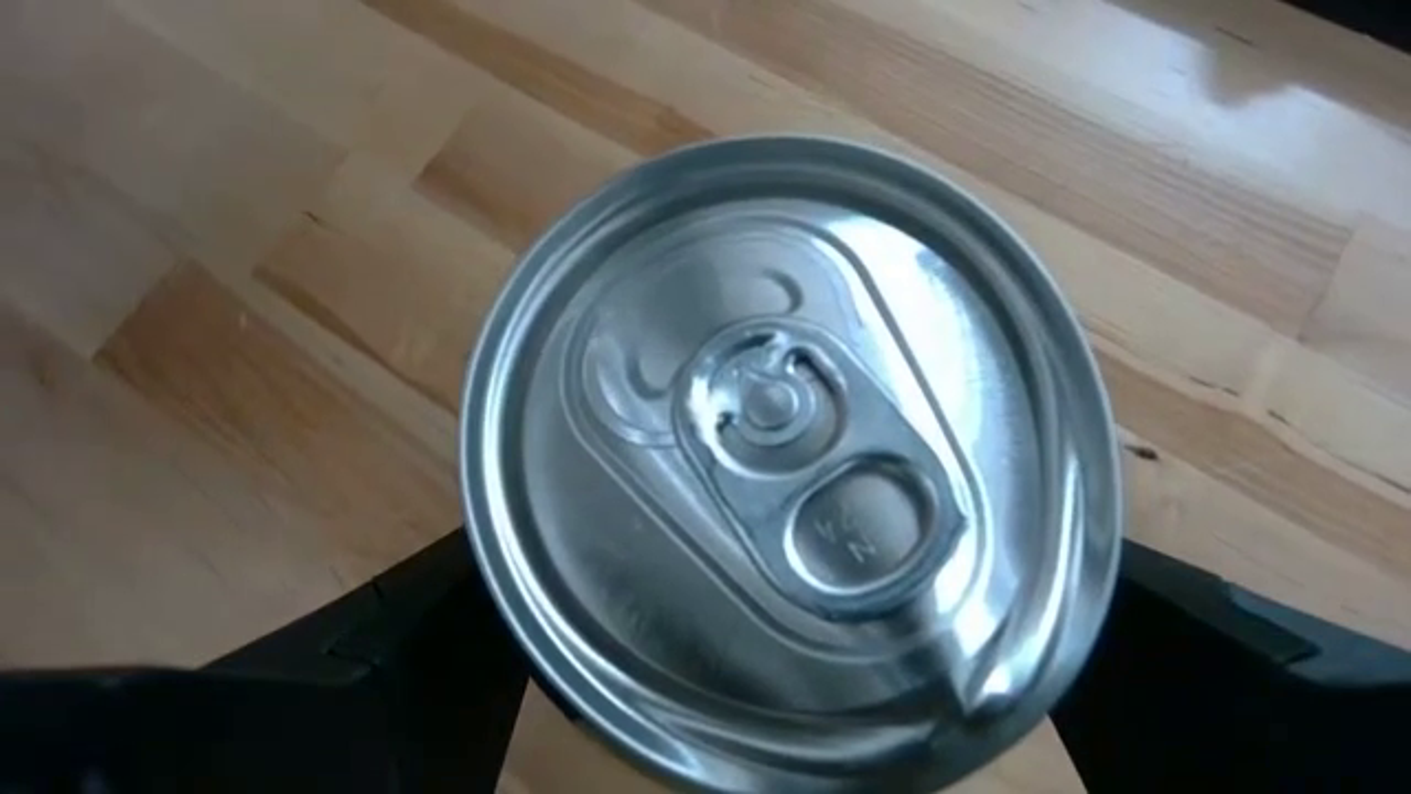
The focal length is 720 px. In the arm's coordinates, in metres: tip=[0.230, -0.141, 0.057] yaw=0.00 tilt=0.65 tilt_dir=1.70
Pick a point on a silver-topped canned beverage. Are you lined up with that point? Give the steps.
Silver-topped canned beverage: pixel (790, 486)
Going straight down, the gripper lands at: (788, 517)
Offset right in the picture ≈ 0.000 m
Offset up in the picture ≈ -0.001 m
Picture right, in the arm's axes = (cos(yaw), sin(yaw)) = (cos(0.00), sin(0.00)) = (1.000, 0.000)
Picture up, in the arm's axes = (-sin(yaw), cos(yaw)) = (0.000, 1.000)
Move = offset right × picture right + offset up × picture up = 0.000 × (1.000, 0.000) + (-0.001) × (0.000, 1.000) = (0.000, -0.001) m
Target = tip + move = (0.230, -0.141) + (0.000, -0.001) = (0.230, -0.142) m
Distance to move = √(0.000² + (-0.001)²) = 0.001 m
Lined up (within 0.02 m)? 0.001 < 0.02, so yes
